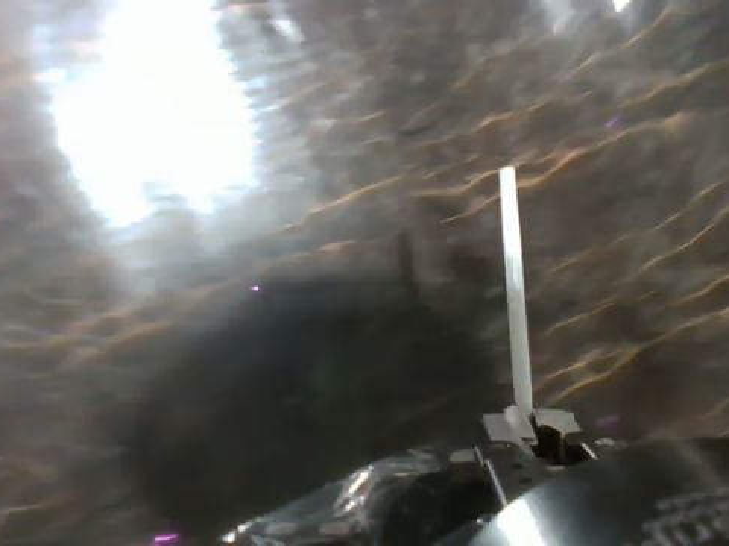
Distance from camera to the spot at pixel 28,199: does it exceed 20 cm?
yes

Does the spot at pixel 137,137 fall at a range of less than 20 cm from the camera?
no

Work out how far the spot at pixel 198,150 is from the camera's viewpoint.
42.9 cm

